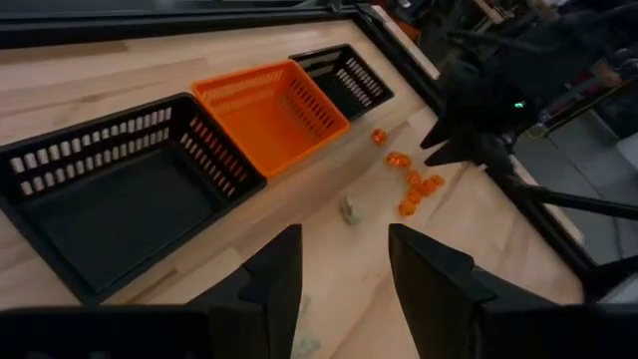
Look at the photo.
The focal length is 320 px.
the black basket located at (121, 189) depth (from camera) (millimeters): 269
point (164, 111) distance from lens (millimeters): 280
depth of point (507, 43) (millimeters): 315
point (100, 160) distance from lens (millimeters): 258
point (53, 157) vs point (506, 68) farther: point (506, 68)
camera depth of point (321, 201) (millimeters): 384
